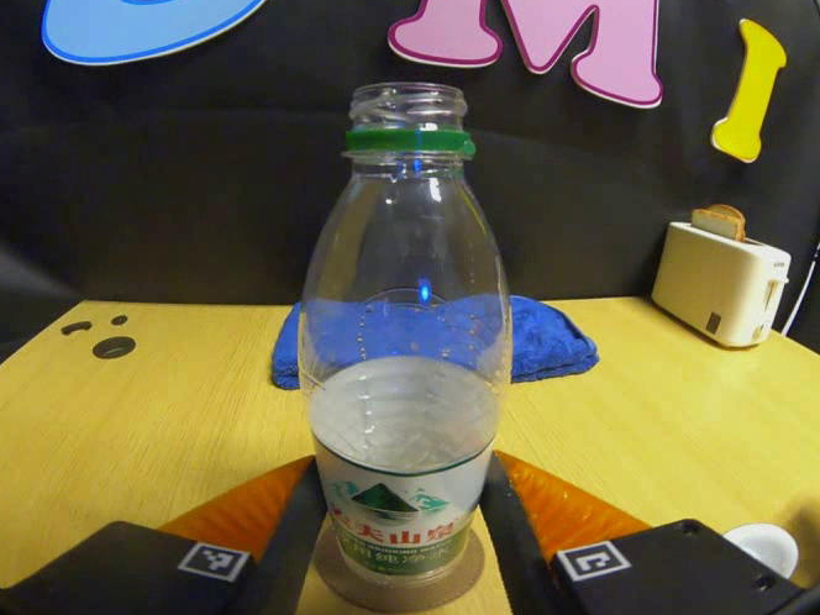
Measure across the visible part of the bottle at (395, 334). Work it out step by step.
Physical span: about 5.5 cm
Endpoints: (299, 334), (510, 334)
Span in pixels = 510 - 299 = 211 px
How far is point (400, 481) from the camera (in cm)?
9.8
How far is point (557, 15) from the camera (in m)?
0.353
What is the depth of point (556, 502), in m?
0.101
